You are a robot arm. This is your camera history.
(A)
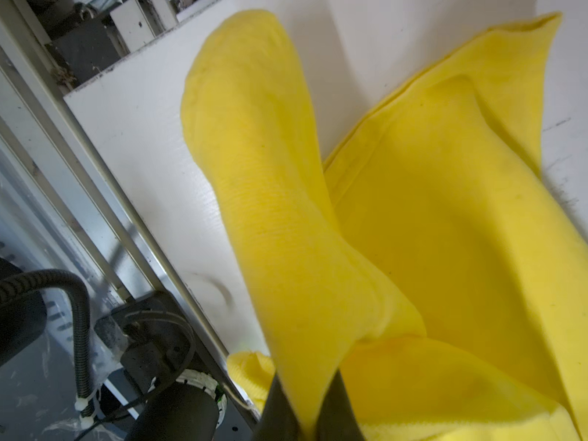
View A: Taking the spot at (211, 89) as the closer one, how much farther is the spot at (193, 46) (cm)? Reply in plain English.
Roughly 5.3cm farther from the camera.

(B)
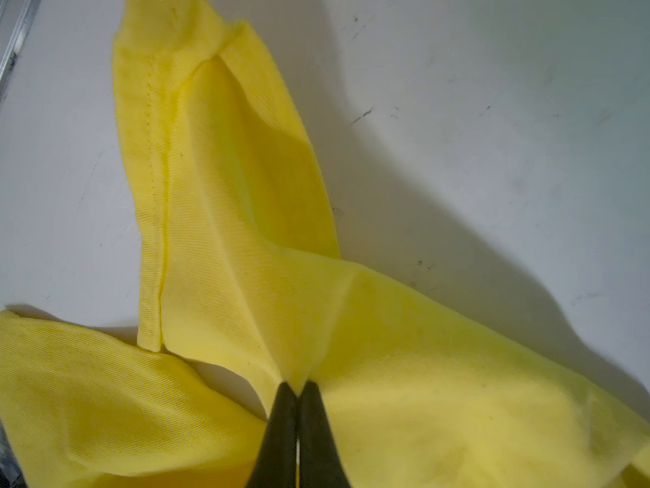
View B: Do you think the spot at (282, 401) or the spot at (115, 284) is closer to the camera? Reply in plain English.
The spot at (282, 401).

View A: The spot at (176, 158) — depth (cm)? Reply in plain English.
Depth: 17.9cm.

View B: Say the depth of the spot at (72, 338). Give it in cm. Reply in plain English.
I'd estimate 18.0cm.

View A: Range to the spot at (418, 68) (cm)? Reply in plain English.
Somewhere near 14.9cm.

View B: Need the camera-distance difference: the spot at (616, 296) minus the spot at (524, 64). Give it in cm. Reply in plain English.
The gap is 3.9cm.

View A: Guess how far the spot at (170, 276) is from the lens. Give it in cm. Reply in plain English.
It's 20.7cm away.

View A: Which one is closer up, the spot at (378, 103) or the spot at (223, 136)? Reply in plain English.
The closer one is the spot at (223, 136).

